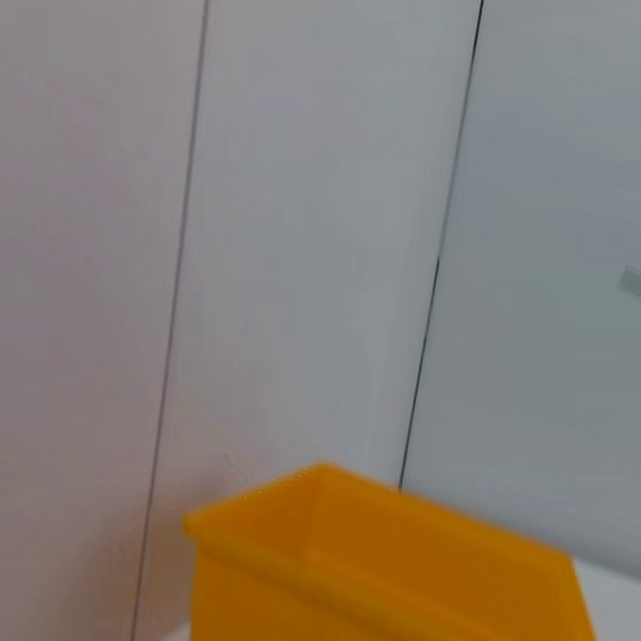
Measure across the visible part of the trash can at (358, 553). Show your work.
Real size: about 21.4 cm
Edge pixels: (196, 553), (564, 553)
Size in pixels = 564 - 196 = 368 px
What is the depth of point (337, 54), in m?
0.59
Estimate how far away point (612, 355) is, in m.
0.79
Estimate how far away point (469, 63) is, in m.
0.81
